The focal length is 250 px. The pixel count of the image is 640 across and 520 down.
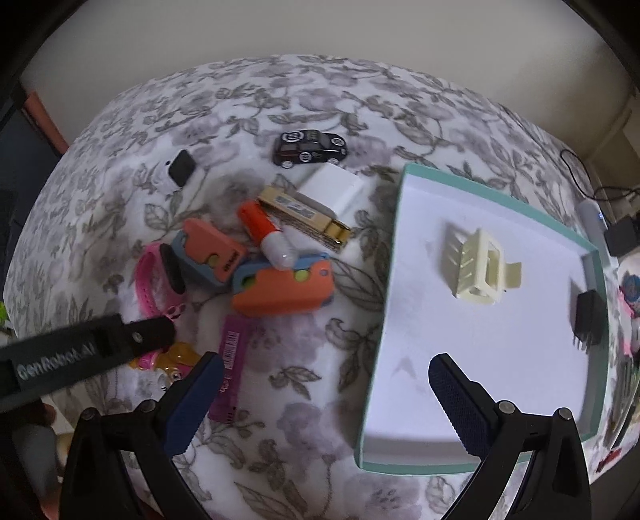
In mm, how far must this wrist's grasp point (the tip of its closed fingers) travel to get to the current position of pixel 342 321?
47

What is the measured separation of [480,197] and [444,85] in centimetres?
29.0

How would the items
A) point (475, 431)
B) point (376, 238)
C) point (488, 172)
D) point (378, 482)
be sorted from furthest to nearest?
1. point (488, 172)
2. point (376, 238)
3. point (378, 482)
4. point (475, 431)

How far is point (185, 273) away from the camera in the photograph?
0.186 metres

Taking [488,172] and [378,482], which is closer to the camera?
[378,482]

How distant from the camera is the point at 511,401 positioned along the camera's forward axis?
0.478ft

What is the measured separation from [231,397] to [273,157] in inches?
8.70

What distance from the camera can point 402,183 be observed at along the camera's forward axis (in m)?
0.174

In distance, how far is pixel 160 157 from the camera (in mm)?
236

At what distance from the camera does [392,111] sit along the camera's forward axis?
0.812 ft

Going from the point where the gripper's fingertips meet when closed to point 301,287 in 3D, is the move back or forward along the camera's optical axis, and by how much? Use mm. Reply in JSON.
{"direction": "forward", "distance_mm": 31}

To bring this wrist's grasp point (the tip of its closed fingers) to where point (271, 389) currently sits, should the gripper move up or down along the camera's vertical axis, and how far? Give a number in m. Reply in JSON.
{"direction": "down", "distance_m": 0.039}

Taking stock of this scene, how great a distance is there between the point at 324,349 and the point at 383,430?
73mm

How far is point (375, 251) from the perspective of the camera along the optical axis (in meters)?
0.191

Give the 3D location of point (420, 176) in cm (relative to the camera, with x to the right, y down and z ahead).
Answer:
(8.4, -9.2, 19.0)

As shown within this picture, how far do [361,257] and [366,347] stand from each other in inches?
2.69

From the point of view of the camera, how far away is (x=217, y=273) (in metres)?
0.165

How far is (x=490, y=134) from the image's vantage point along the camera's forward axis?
24.6cm

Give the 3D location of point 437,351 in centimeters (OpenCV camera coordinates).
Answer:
(8.3, 5.1, 16.3)

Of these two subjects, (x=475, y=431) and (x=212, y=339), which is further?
(x=212, y=339)

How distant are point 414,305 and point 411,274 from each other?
24 mm

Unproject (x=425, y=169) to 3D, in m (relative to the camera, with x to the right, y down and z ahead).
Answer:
(0.085, -0.096, 0.182)

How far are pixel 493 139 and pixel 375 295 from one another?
29.6 cm

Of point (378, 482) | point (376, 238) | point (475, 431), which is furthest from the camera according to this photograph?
point (376, 238)

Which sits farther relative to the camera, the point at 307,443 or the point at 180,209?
the point at 180,209

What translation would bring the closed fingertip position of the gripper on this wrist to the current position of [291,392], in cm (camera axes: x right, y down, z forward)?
(-2.4, 4.0, 2.9)

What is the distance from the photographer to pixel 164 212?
8.17 inches
